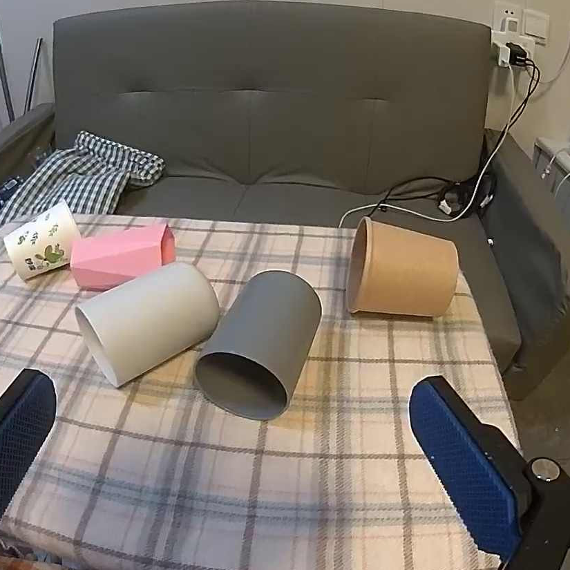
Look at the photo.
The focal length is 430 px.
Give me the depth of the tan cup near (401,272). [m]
Approx. 0.339 m.
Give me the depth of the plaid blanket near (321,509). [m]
Approx. 0.236 m.
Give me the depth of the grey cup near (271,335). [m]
Approx. 0.282 m.
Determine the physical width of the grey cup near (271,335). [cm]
Approx. 6.5 cm.
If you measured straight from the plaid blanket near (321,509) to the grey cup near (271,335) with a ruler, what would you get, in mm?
Approx. 124 mm.
